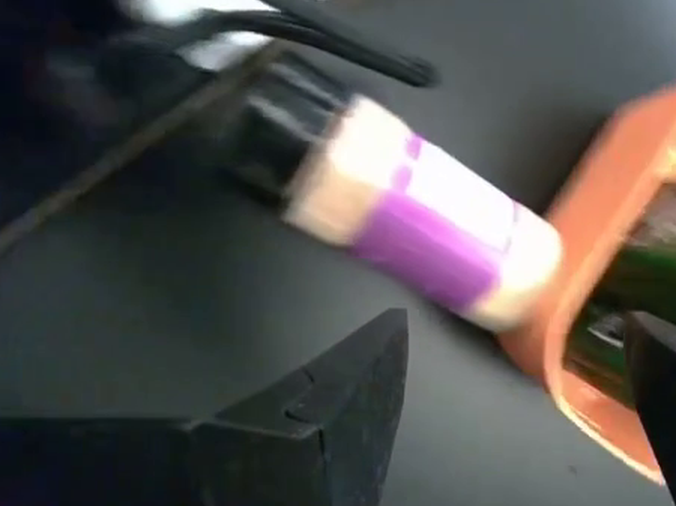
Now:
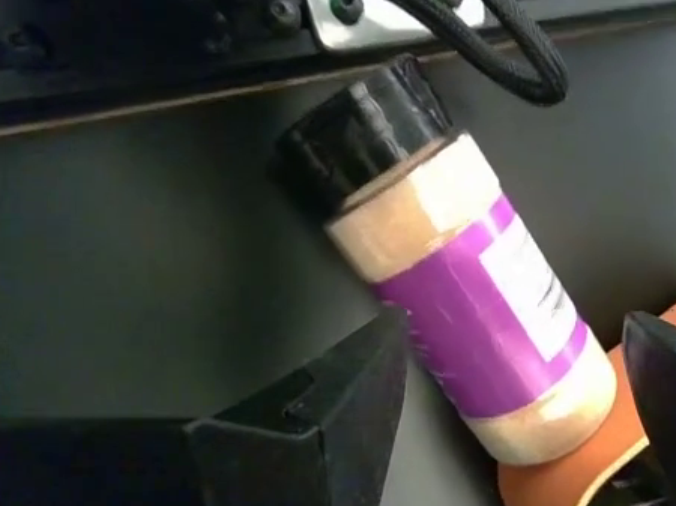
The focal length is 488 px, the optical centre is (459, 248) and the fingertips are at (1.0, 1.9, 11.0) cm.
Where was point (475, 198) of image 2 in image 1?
[389, 147]
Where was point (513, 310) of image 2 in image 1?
[458, 223]
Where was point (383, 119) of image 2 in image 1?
[290, 118]
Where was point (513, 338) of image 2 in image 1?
[468, 247]
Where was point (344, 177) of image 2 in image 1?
[278, 176]
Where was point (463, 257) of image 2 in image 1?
[402, 201]
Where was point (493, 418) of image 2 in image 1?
[477, 305]
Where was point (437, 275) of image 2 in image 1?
[389, 224]
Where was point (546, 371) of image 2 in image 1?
[503, 256]
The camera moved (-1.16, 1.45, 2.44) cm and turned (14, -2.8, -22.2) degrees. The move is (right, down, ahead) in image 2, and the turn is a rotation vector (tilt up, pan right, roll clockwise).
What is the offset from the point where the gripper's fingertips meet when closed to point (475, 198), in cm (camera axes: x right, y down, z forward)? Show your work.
In image 1: (389, 147)
Lens distortion: small
Without the rotation = (389, 147) rotated by (-14, 2.8, 22.2) degrees = (434, 251)
Disparity in y = 251 - 198 = 53 px
Pixels from centre = 251 - 248 = 3 px
Depth = (focal length * move down - pixels from centre * move ahead) / disparity = (488 * 1.45 - 3 * 2.44) / 53 = (707.6 - 7.32) / 53 = 700.28 / 53 = 13.2 cm
Right of the camera = (x - centre x) * depth / focal length = (475 - 459) * 13.2 / 488 = 0.4 cm
Down from the camera = (y - centre y) * depth / focal length = (198 - 248) * 13.2 / 488 = -1.4 cm
Offset = (right, down, depth) - fingertips = (0.4, -1.4, 13.2) - (1.0, 1.9, 11.0) = (-0.6, -3.3, 2.2) cm
Would closing now pinch that exact spot? no
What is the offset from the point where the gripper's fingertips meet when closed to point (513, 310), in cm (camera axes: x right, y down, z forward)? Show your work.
In image 1: (458, 223)
Lens distortion: small
Without the rotation = (458, 223) rotated by (-14, 2.8, 22.2) degrees = (468, 347)
Disparity in x = 468 - 513 = -45 px
Pixels from centre = 468 - 459 = 9 px
Depth = (focal length * move right - pixels from centre * move ahead) / disparity = (488 * (-1.16) - 9 * 2.44) / (-45) = (-566.08 - 21.96) / (-45) = -588.04 / (-45) = 13.1 cm
Right of the camera = (x - centre x) * depth / focal length = (513 - 459) * 13.1 / 488 = 1.4 cm
Down from the camera = (y - centre y) * depth / focal length = (310 - 248) * 13.1 / 488 = 1.7 cm
Offset = (right, down, depth) - fingertips = (1.4, 1.7, 13.1) - (1.0, 1.9, 11.0) = (0.4, -0.2, 2.1) cm
Would closing now pinch that exact spot? no
